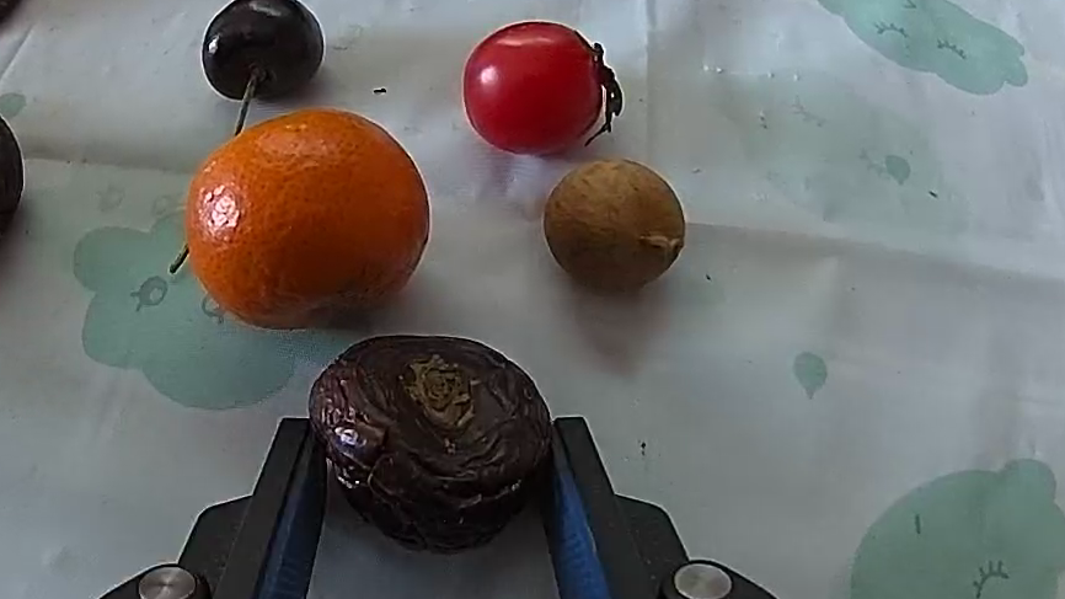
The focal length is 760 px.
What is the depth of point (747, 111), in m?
0.165
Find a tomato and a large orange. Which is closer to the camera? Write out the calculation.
Tomato: at (540, 87), depth ≈ 14.5 cm
Large orange: at (308, 215), depth ≈ 11.4 cm
Depths: 11.4 < 14.5
Closer: large orange
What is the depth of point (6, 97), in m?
0.180
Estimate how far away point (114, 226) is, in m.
0.157
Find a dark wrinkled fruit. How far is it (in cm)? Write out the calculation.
Position in the image: (431, 426)
Opposite edges: (321, 443), (550, 443)
Size in pixels = 550 - 321 = 229 px
True size ≈ 3.4 cm
Depth = focal length * true size / size in pixels = 760 * 3.4 / 229 = 11.3 cm
